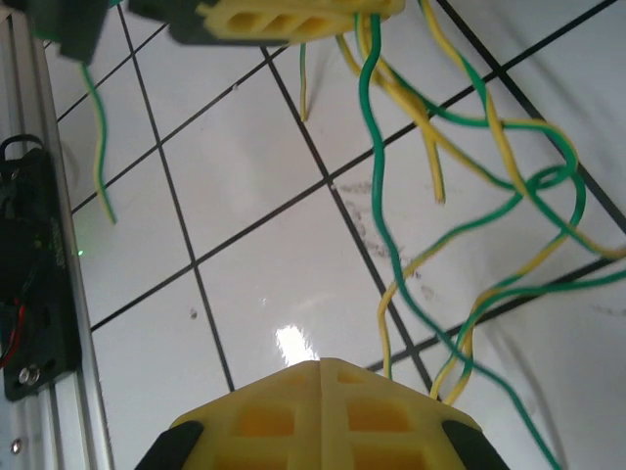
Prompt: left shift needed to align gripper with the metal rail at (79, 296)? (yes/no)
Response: Yes.

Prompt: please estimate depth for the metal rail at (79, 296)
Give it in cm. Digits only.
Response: 28.2

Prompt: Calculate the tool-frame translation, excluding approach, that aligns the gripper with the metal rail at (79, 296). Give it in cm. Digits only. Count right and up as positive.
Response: -17.4, -9.1

